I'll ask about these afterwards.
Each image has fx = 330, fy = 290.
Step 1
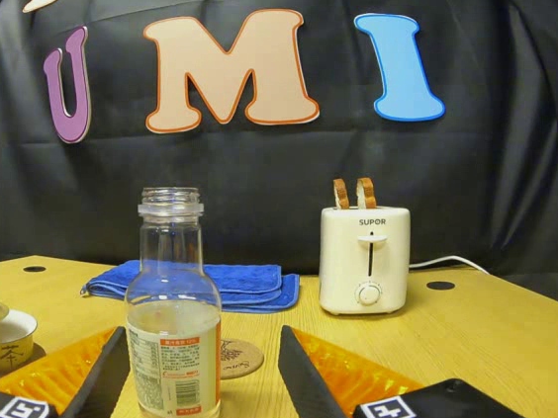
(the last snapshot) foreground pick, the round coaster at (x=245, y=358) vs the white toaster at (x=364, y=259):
the round coaster
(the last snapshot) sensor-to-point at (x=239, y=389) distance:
0.240 m
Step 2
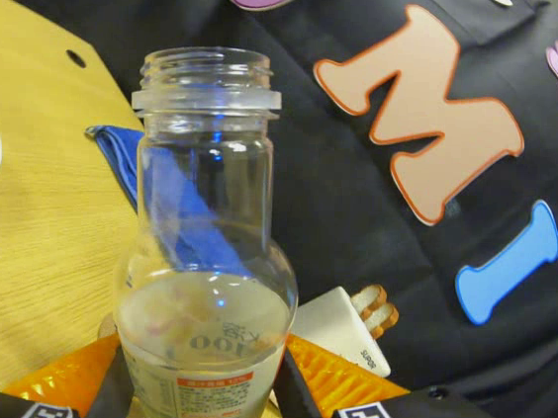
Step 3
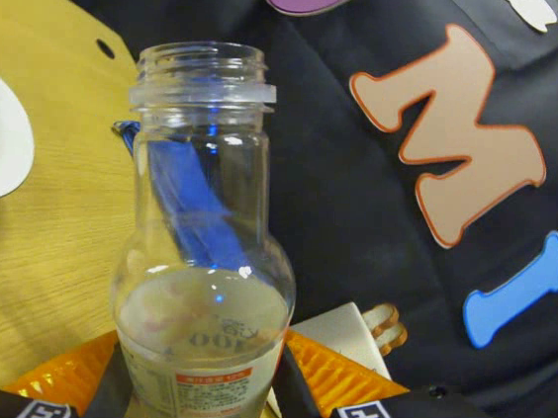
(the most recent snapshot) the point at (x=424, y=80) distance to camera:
0.507 m
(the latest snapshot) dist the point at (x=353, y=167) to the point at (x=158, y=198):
0.489 m
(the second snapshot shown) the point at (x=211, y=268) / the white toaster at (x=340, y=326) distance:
0.304 m
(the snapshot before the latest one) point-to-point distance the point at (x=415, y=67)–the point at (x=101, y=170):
0.583 m
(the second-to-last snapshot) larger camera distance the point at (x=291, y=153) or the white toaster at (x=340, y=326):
the point at (x=291, y=153)
